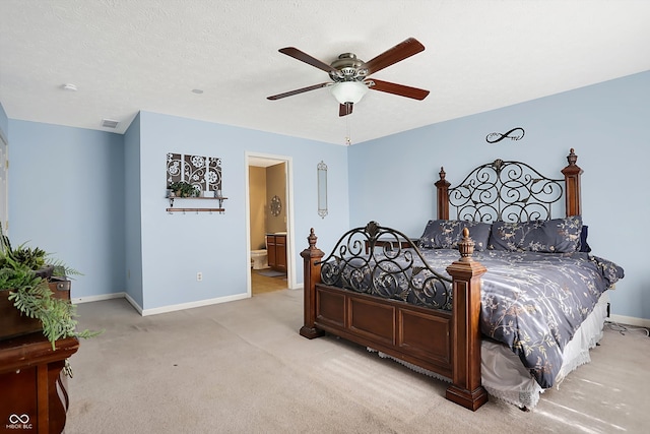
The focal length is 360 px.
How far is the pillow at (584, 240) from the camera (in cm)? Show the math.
Endpoints: (586, 225), (585, 252)
Physical size ≈ 27.9 cm
Size in pixels = sqrt((586 - 585)^2 + (252 - 225)^2) = 27 px
Distance = focal length * physical size / size in pixels = 360 * 27.9 / 27 = 372.0 cm
